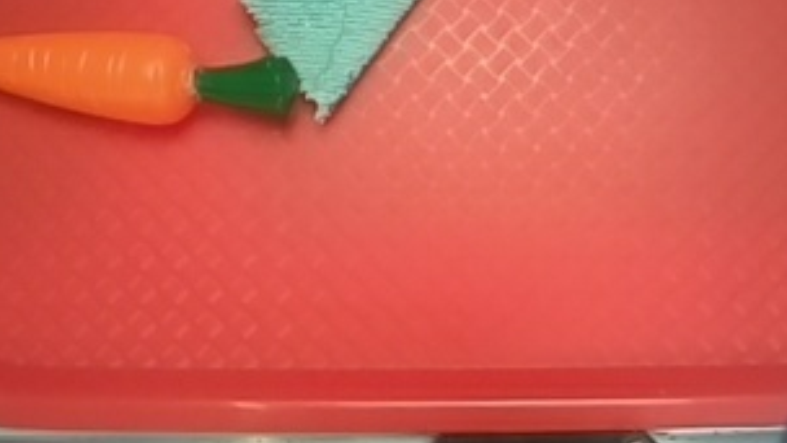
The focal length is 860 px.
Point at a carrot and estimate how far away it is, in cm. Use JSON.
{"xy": [71, 73], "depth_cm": 26.3}
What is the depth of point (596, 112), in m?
0.279
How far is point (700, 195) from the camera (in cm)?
27.8
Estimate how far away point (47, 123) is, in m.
0.277
